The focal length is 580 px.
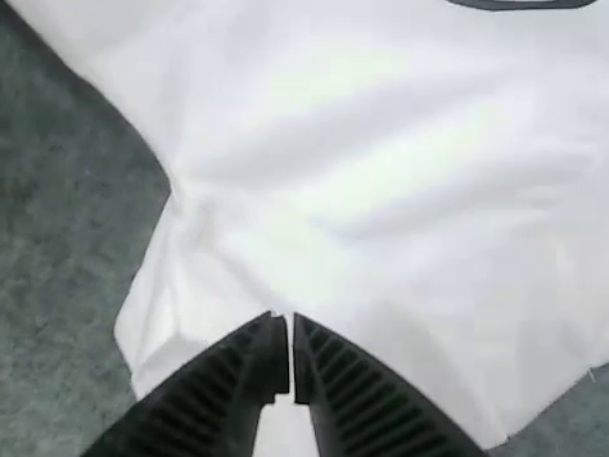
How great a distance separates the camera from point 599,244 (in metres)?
0.196

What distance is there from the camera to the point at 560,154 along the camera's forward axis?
0.191m

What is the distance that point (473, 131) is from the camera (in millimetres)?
187

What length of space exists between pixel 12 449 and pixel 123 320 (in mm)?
54

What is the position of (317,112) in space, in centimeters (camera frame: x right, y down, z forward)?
(0.4, -3.5, 17.8)

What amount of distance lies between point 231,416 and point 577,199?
0.488 feet

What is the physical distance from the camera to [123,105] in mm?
172

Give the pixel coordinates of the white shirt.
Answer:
(406, 143)

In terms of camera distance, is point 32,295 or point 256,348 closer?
point 256,348

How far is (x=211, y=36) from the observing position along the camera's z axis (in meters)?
0.175

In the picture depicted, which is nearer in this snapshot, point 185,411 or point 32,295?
point 185,411

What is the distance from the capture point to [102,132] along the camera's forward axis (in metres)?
0.175

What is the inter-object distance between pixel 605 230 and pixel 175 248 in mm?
143

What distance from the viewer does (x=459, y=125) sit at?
186mm

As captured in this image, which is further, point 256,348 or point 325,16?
point 325,16

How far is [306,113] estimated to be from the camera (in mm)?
178

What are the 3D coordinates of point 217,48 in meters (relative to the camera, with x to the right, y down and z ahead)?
(-0.025, -0.053, 0.175)
